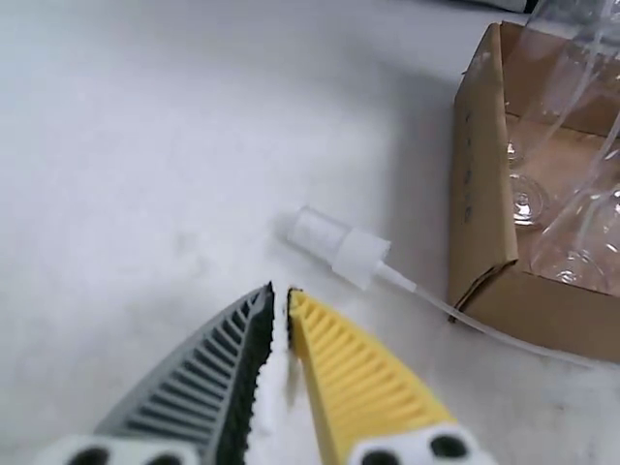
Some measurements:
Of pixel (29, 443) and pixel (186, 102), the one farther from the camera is pixel (186, 102).
